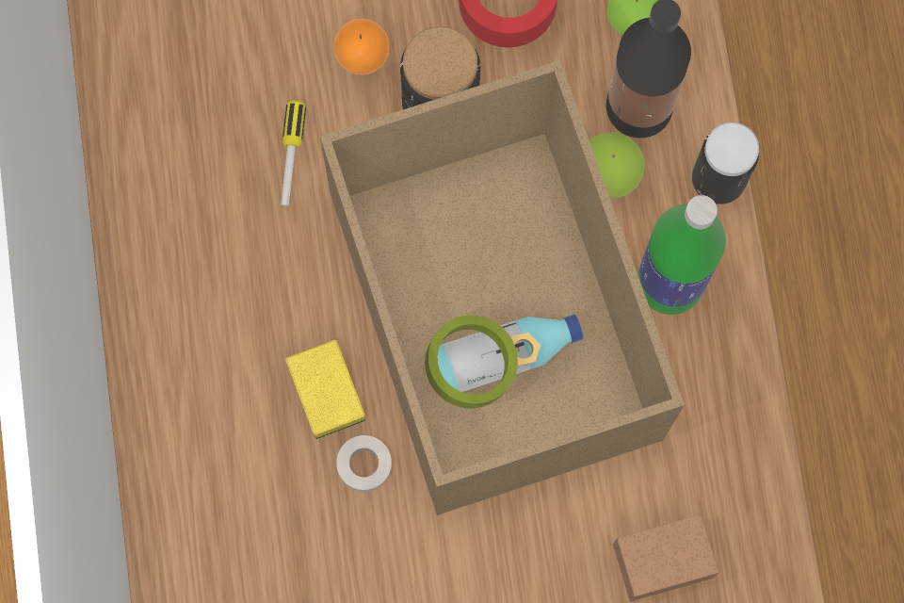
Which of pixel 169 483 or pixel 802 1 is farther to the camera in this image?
pixel 802 1

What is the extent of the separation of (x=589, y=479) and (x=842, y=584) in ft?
2.97

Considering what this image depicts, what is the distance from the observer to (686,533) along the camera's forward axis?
233.5cm

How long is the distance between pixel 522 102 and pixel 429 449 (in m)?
0.40

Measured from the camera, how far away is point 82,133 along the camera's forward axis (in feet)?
8.18

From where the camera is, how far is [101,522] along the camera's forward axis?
7.306ft

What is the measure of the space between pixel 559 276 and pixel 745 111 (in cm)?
97.8

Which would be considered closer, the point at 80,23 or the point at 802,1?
the point at 80,23

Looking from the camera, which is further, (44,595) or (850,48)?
(850,48)

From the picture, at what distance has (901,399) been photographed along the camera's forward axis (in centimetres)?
324.4

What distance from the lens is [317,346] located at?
94.90 inches

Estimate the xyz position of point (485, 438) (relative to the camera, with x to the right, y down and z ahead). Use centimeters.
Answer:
(3.6, 14.9, 241.4)

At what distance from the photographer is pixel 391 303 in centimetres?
244.7

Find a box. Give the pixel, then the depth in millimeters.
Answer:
[665,558], 2329 millimeters

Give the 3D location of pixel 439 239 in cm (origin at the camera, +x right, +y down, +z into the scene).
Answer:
(-1.4, -6.9, 246.4)

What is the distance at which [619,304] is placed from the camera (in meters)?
2.35

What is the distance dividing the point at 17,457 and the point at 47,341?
0.701ft

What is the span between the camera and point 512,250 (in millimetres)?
2461
